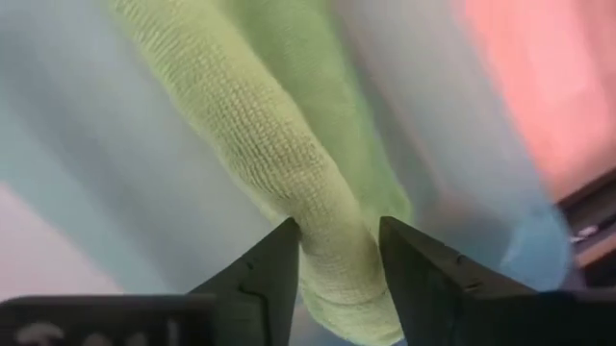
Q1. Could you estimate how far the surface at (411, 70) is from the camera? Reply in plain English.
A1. Somewhere near 0.143 m.

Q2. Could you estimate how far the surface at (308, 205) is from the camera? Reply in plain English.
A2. Somewhere near 0.099 m.

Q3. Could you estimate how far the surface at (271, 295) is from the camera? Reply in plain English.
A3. Somewhere near 0.062 m.

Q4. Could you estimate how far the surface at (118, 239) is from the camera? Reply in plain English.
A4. Somewhere near 0.147 m.

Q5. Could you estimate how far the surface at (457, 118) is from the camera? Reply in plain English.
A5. Somewhere near 0.152 m.

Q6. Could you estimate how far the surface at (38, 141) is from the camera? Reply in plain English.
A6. Somewhere near 0.132 m.

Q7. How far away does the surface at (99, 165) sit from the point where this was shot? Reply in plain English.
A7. Looks like 0.138 m.

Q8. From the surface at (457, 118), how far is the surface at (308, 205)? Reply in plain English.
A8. Straight line: 0.098 m.

